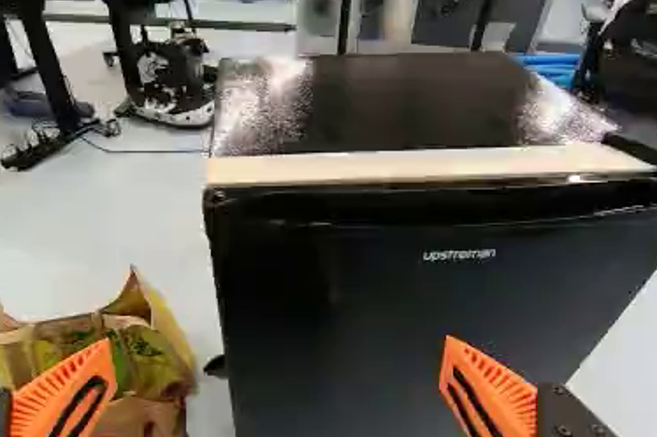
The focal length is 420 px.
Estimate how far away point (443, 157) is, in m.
0.395
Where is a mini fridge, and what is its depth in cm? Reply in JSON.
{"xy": [399, 202], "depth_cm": 35.6}
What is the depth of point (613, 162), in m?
0.389
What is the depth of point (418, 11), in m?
2.924
